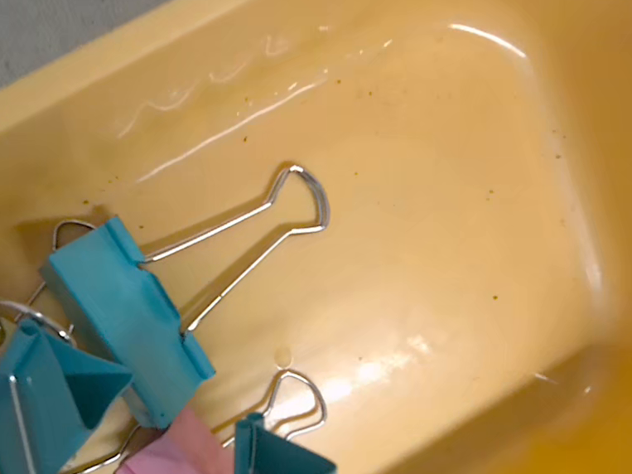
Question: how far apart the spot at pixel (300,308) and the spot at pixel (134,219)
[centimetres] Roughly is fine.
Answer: 5 cm

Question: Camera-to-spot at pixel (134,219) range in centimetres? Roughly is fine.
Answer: 15 cm

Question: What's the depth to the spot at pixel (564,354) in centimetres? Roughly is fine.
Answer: 20 cm

